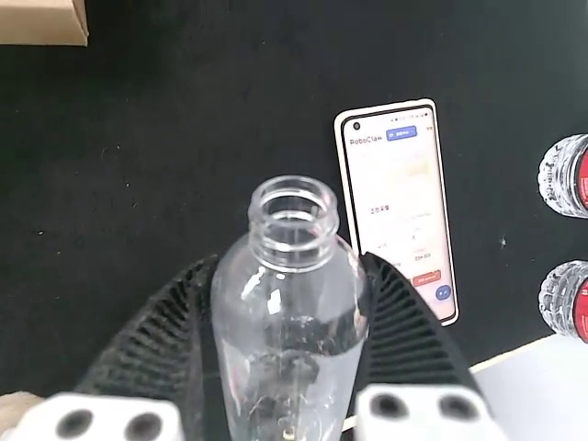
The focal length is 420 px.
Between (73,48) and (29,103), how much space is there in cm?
3.7

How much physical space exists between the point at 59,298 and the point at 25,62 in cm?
12.8

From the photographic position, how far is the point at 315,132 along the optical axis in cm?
27.0

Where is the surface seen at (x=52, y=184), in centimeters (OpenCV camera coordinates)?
(-12.8, -1.8, 22.9)

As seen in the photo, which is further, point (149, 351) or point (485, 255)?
point (485, 255)

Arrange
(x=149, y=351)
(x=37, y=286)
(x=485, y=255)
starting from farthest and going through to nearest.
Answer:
(x=485, y=255), (x=37, y=286), (x=149, y=351)

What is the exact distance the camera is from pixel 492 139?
0.306m

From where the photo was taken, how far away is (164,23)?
0.778 ft

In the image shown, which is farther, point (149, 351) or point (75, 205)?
point (75, 205)

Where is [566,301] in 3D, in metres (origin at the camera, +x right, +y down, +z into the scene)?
(0.208, 0.064, 0.313)

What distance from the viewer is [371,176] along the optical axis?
0.279m

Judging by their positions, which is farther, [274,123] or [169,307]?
[274,123]

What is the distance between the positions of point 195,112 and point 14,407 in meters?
0.197

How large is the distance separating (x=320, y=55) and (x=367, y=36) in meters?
0.035

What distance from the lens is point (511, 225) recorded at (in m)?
0.319

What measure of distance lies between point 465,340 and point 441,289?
0.152 ft

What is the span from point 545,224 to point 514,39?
14.2 cm

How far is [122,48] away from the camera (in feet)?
0.761

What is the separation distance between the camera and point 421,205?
11.50 inches

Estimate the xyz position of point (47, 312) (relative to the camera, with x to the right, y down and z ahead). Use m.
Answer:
(-0.135, 0.054, 0.234)

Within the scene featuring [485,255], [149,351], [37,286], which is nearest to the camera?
[149,351]

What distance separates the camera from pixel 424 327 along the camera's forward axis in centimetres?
10.0

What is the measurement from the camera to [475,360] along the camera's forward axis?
0.319 meters
